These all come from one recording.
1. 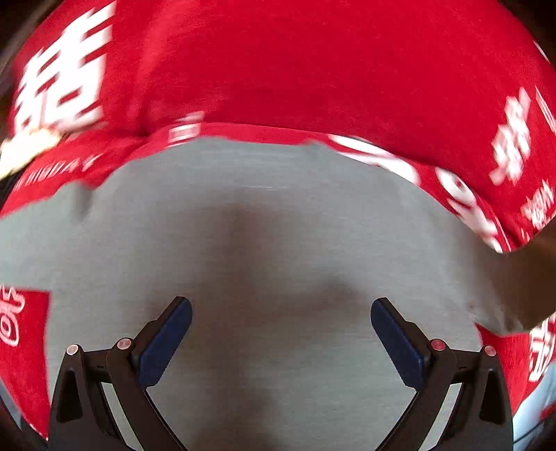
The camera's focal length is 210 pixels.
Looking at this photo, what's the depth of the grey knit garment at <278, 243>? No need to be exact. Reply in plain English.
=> 17 cm, roughly.
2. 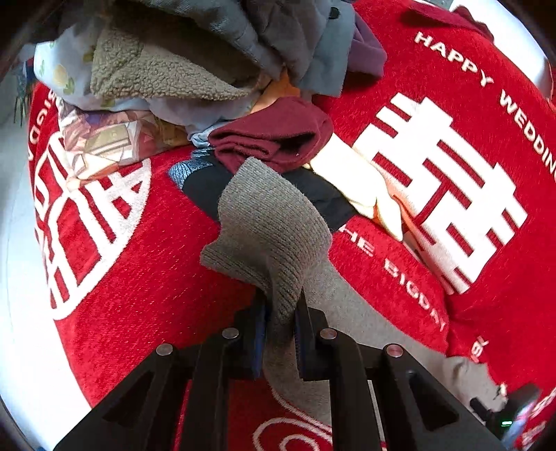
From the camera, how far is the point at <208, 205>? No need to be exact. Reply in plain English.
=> 20 cm from the camera.
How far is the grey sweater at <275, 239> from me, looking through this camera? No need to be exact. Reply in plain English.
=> I'd estimate 10 cm.
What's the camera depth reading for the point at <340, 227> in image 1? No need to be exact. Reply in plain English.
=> Maybe 18 cm.
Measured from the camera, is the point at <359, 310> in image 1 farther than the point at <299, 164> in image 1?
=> nope
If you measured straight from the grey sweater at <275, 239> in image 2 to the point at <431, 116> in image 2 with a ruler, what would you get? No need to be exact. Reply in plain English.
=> It comes to 40 cm.
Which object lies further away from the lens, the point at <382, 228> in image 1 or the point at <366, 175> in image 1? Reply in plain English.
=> That's the point at <366, 175> in image 1.
